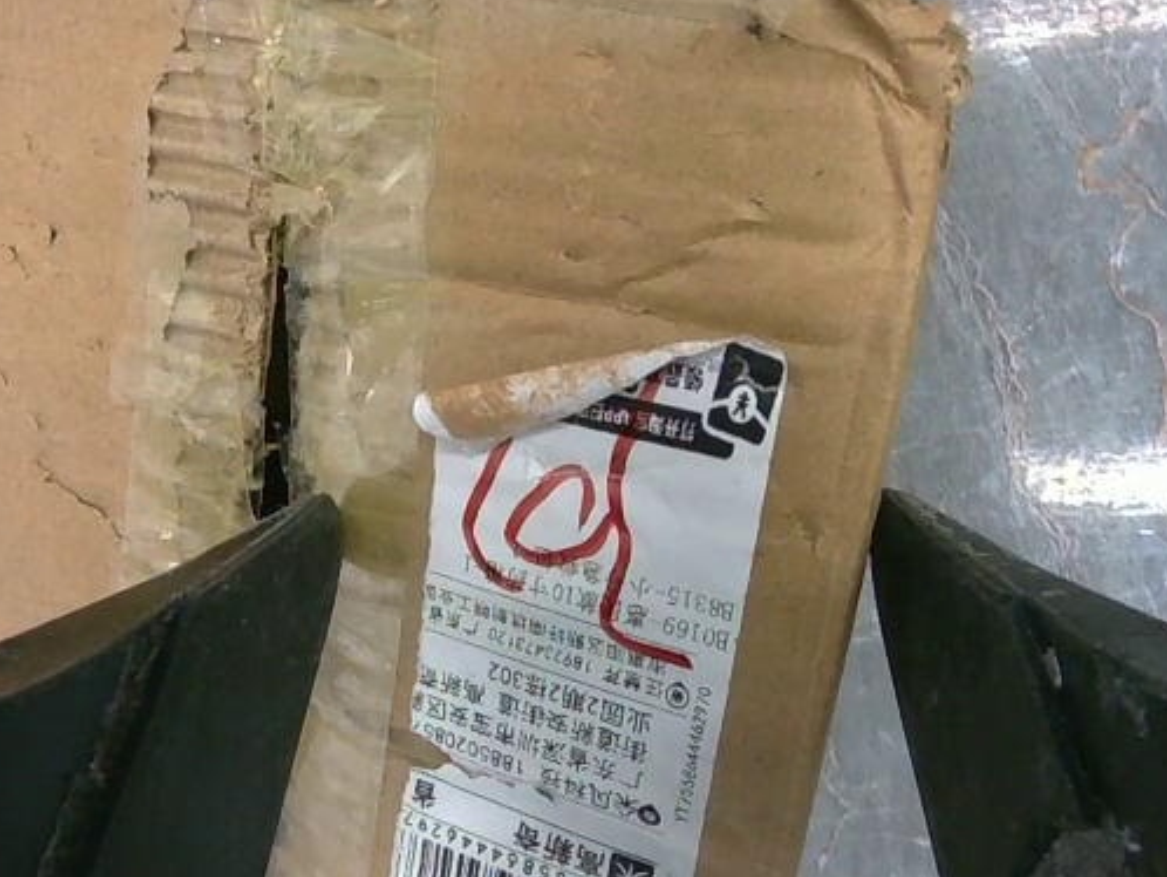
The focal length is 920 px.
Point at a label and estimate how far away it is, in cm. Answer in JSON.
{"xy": [591, 540], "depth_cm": 13.1}
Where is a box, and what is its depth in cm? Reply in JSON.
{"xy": [591, 193], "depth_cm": 12.3}
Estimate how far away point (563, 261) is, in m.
0.13
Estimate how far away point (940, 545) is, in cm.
11.8
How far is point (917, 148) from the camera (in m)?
0.11
